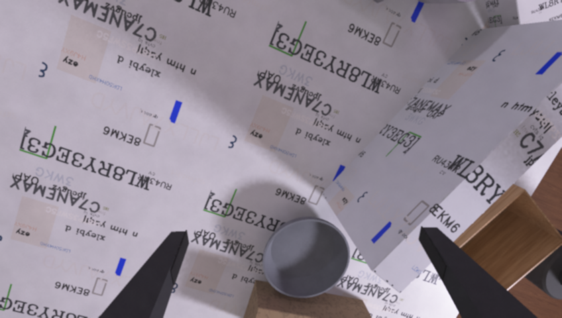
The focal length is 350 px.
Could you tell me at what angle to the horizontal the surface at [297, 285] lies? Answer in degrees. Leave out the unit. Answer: 64
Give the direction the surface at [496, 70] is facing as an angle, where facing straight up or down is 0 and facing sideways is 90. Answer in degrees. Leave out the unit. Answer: 90
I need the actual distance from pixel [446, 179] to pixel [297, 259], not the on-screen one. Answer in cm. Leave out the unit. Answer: 22.9
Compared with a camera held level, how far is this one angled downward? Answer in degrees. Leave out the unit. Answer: 72
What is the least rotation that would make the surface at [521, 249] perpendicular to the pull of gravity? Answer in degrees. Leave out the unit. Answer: 90
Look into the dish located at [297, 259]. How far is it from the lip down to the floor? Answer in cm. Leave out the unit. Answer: 2.5
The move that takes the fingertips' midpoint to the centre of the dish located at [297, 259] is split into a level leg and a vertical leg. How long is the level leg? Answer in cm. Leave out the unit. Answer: 16.6
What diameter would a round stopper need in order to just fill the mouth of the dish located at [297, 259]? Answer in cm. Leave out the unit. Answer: 10.2
